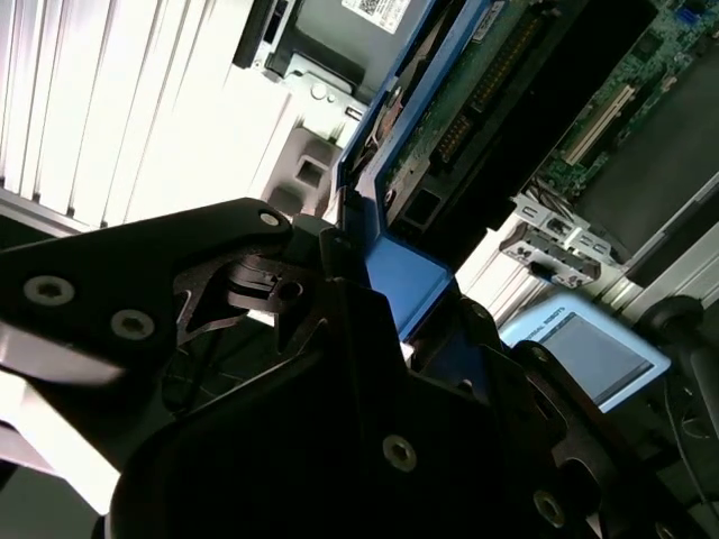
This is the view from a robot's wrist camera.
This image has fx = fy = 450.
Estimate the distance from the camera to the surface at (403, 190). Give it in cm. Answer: 13.6
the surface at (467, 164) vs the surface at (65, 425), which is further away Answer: surface at (467, 164)
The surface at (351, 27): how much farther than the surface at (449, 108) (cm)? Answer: 14.8
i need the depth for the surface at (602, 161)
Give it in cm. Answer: 46.2
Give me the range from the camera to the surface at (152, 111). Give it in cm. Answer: 46.1
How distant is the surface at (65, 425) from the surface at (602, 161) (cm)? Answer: 51.6
